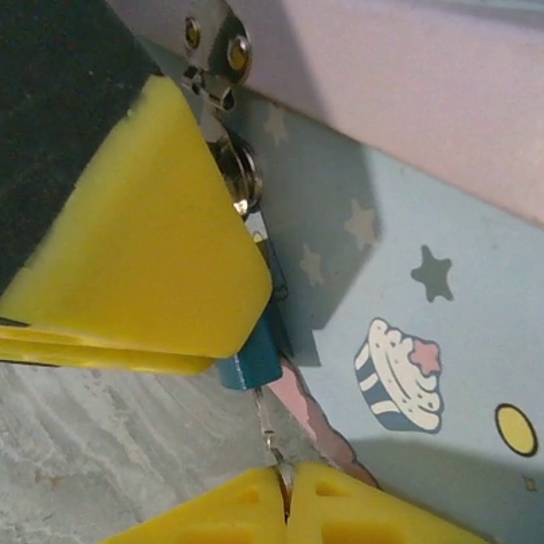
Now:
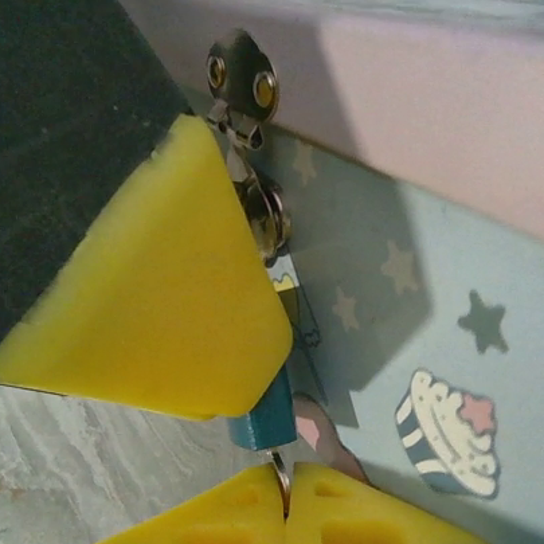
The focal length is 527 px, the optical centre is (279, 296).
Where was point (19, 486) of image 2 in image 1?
[57, 474]
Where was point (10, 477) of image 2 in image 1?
[47, 467]
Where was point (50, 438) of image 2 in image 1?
[80, 426]
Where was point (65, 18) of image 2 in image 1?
moved
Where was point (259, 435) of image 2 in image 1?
moved
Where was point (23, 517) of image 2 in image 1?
[66, 502]
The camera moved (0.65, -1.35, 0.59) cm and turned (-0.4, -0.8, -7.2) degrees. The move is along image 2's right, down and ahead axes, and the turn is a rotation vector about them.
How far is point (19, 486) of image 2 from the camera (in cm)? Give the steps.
Same point in image 1: (57, 474)
Lens distortion: small
Corrected for the turn = (57, 474) rotated by (0.4, 0.8, 7.2) degrees = (46, 440)
Disparity in y = 440 - 486 = -46 px
Pixels from centre = 440 - 296 = 144 px
Depth = (focal length * move down - pixels from centre * move ahead) / disparity = (527 * (-1.35) - 144 * 0.59) / (-46) = (-711.45 - 84.96) / (-46) = -796.41 / (-46) = 17.3 cm
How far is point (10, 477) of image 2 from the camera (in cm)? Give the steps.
Same point in image 1: (47, 467)
Lens distortion: small
Corrected for the turn = (47, 467) rotated by (0.4, 0.8, 7.2) degrees = (37, 432)
Disparity in y = 432 - 477 = -45 px
Pixels from centre = 432 - 296 = 136 px
Depth = (focal length * move down - pixels from centre * move ahead) / disparity = (527 * (-1.35) - 136 * 0.59) / (-45) = (-711.45 - 80.24) / (-45) = -791.69 / (-45) = 17.6 cm
